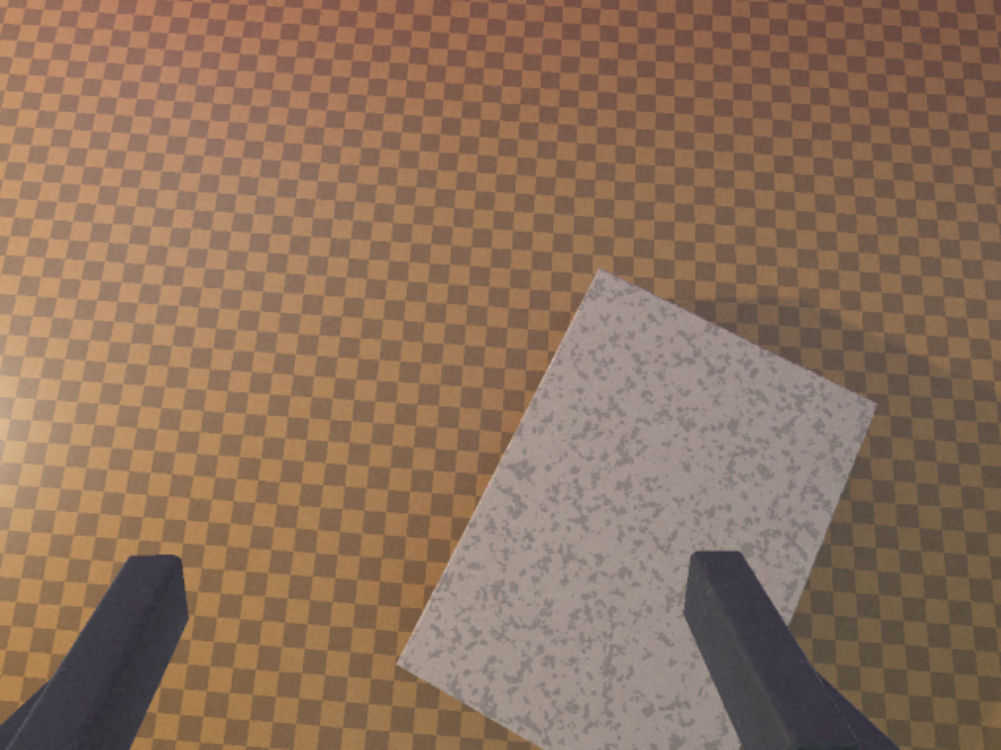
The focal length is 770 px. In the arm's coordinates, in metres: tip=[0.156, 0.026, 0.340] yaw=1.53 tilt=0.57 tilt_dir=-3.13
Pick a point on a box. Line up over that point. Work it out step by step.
Box: at (623, 523)
Spot straight below the gripper: (458, 540)
Offset right in the picture ≈ 0.071 m
Offset up in the picture ≈ 0.008 m
Picture right, in the arm's axes = (cos(yaw), sin(yaw)) = (cos(1.53), sin(1.53)) = (0.041, 0.999)
Picture up, in the arm's axes = (-sin(yaw), cos(yaw)) = (-0.999, 0.041)
Move = offset right × picture right + offset up × picture up = 0.071 × (0.041, 0.999) + 0.008 × (-0.999, 0.041) = (-0.005, 0.071) m
Goal = tip + move = (0.156, 0.026) + (-0.005, 0.071) = (0.151, 0.097) m
Distance to move = √((-0.005)² + 0.071²) = 0.071 m
Lined up before the move (within 0.02 m)? 0.071 ≥ 0.02, so no
